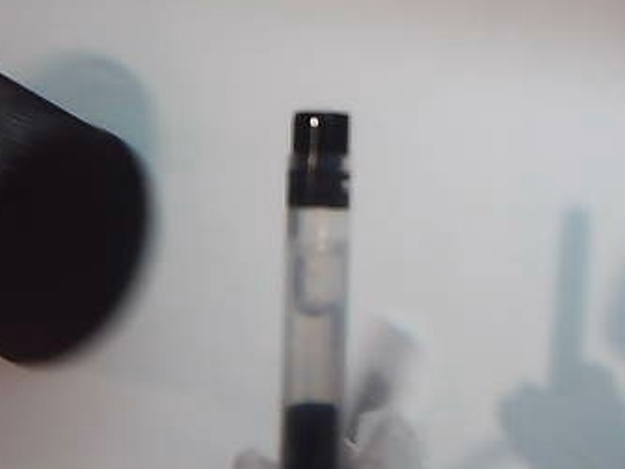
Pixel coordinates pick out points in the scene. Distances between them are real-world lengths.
The straight-line distance between the spot at pixel column 255, row 410 and the spot at pixel column 529, row 82 is 12.3 centimeters.
The camera's distance to the spot at pixel column 538, row 75 comes out to 23.3 centimeters.
The Euclidean distance from the spot at pixel column 599, row 382 to the spot at pixel column 60, row 95 measures 22.3 centimeters.
The camera sees the spot at pixel column 599, row 382 at a depth of 20.7 centimeters.
In camera coordinates, the spot at pixel column 60, row 95 has a depth of 32.7 centimeters.
The estimated depth of the spot at pixel column 529, row 82 from the camera is 23.4 centimeters.
From the lens, the spot at pixel column 255, row 410 is about 25.3 centimeters away.
The spot at pixel column 30, row 227 lies at a distance from the spot at pixel column 538, row 75 of about 15.3 centimeters.
